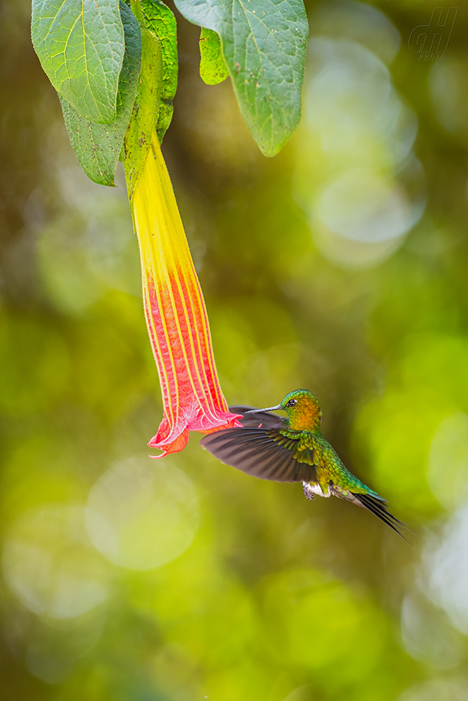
nearer of the yellow flower tube @ (175, 313) and the hummingbird @ (293, 453) ... the yellow flower tube
the spot at pixel (97, 93) depth from viewpoint ... 32.1 cm
straight-line distance the yellow flower tube @ (175, 313) to the spot at pixel (249, 17) ... 12.1 cm
point-to-point distance the hummingbird @ (293, 453)–the spot at pixel (273, 11) ... 24.0 cm
distance the spot at pixel (159, 38) to the spot at pixel (97, 93) ... 6.3 cm
distant one of the spot at pixel (249, 17), the spot at pixel (159, 38) ... the spot at pixel (159, 38)
